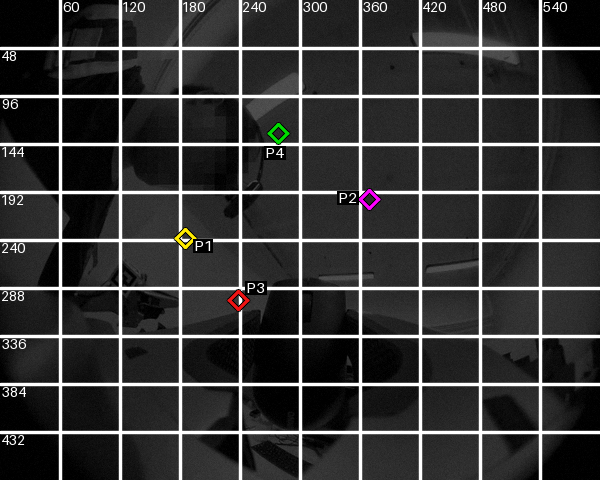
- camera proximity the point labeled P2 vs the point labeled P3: point labeled P2
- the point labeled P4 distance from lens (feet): 6.1
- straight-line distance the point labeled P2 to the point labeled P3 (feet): 9.9
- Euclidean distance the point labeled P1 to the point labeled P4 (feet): 7.2
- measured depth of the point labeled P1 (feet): 6.2
